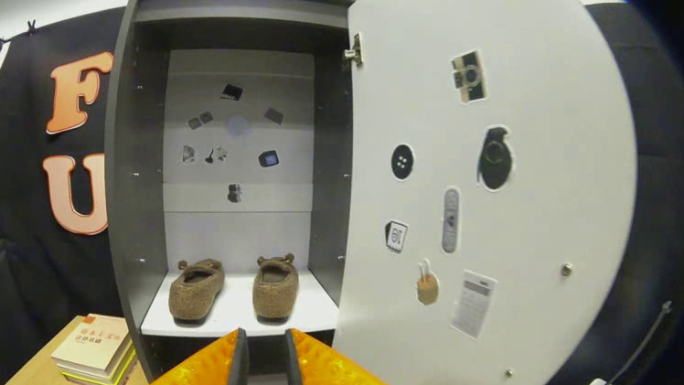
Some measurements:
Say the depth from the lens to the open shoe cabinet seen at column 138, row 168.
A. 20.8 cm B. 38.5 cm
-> B. 38.5 cm
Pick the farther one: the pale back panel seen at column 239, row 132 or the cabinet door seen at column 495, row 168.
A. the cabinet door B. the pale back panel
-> B. the pale back panel
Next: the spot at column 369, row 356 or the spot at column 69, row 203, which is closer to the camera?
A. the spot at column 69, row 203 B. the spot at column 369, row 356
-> B. the spot at column 369, row 356
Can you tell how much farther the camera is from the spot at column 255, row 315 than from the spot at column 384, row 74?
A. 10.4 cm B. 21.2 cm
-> A. 10.4 cm
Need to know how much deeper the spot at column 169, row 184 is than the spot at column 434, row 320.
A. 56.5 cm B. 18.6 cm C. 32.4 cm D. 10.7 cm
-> C. 32.4 cm
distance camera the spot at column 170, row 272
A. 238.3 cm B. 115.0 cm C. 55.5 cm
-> C. 55.5 cm
